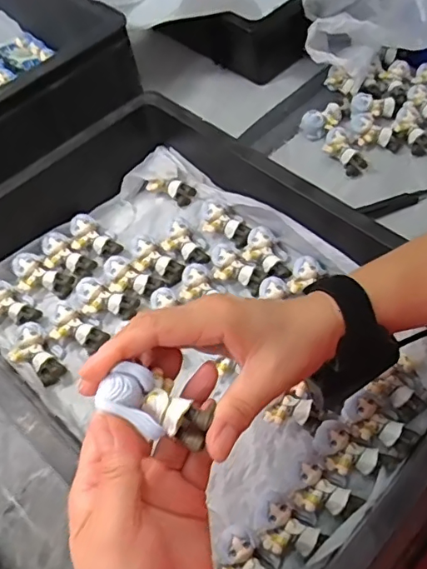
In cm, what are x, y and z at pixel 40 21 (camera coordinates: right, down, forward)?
(-22.2, -34.0, 70.3)

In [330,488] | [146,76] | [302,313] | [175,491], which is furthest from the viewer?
[146,76]

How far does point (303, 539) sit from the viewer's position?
350mm

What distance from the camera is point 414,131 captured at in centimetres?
55.4

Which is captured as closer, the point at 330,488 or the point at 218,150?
the point at 330,488

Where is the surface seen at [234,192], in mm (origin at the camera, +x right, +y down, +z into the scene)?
(23, -94, 537)

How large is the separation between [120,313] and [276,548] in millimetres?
258

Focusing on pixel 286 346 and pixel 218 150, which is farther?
pixel 218 150

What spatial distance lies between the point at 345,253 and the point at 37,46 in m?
0.535

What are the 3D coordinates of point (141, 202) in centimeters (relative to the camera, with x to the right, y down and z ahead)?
(-8.0, -9.1, 59.2)

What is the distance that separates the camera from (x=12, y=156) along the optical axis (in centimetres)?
56.9

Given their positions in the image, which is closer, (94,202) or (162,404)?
(162,404)

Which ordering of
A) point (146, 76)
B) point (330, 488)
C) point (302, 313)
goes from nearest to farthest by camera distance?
point (302, 313), point (330, 488), point (146, 76)

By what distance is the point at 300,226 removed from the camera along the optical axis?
0.476 metres

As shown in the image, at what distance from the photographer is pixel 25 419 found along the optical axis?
1.183 feet

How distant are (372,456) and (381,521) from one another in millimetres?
88

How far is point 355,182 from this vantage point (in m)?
0.564

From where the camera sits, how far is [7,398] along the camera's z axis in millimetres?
376

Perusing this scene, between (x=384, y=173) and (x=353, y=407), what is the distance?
0.283 m

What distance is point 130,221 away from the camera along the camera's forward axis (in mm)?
579

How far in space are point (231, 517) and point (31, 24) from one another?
68.1cm

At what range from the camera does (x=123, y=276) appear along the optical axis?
0.509 m

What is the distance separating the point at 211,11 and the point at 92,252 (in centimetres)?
30.9
